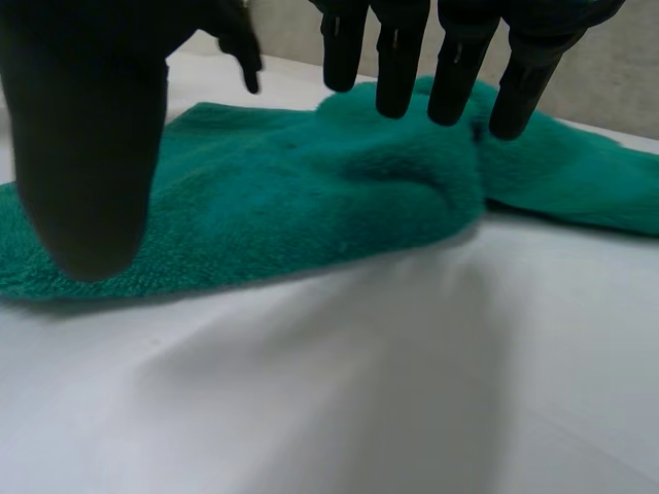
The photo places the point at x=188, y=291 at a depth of 19.5 centimetres.
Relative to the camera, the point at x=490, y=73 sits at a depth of 60.7 centimetres.
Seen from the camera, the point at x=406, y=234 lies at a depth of 23.5 centimetres.
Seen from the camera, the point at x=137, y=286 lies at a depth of 19.6 centimetres.
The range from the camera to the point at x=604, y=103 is 53.4 centimetres.
